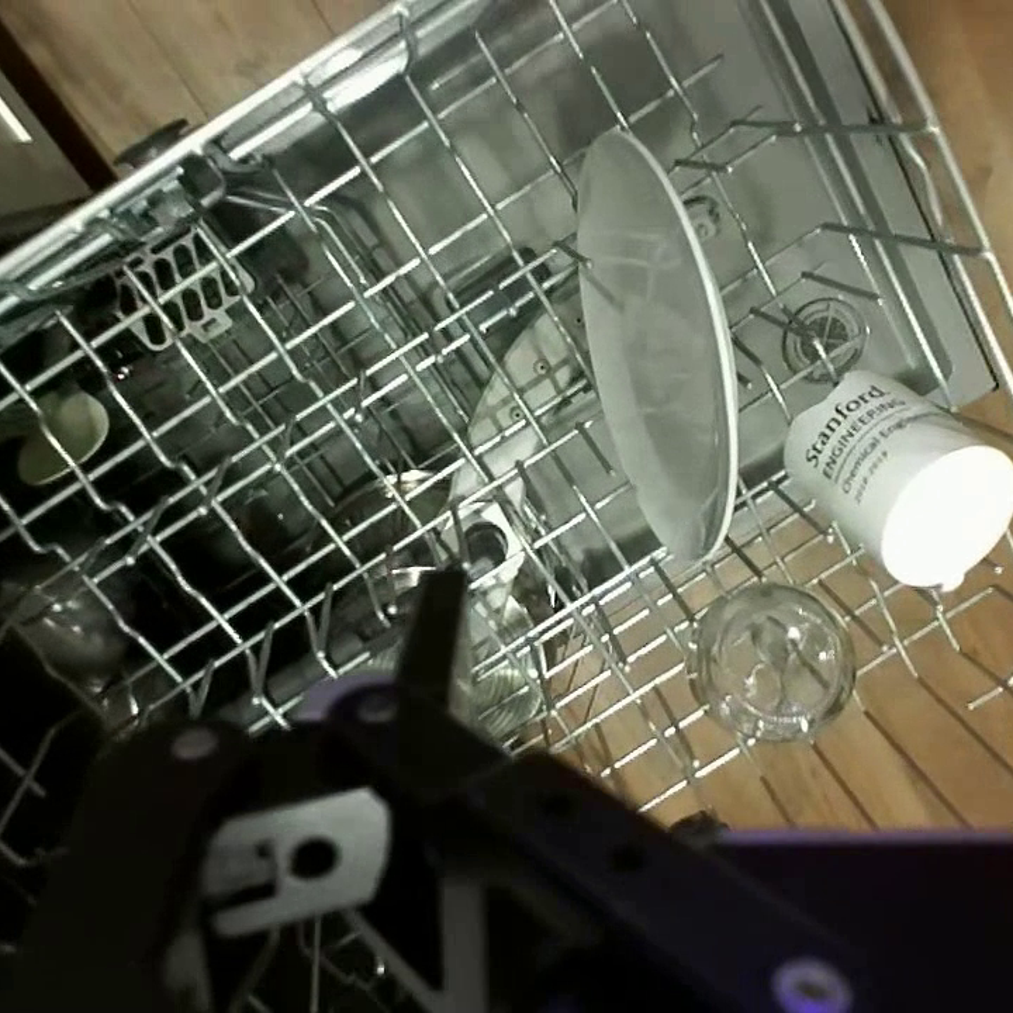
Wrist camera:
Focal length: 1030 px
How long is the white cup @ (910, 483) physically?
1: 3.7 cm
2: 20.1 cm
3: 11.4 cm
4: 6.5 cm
3
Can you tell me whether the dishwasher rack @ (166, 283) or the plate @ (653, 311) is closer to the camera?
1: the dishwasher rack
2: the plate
2
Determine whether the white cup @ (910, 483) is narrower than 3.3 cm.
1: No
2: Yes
1
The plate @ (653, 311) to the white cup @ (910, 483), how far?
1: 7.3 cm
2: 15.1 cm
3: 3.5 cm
2
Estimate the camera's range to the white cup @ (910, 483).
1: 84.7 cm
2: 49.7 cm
2
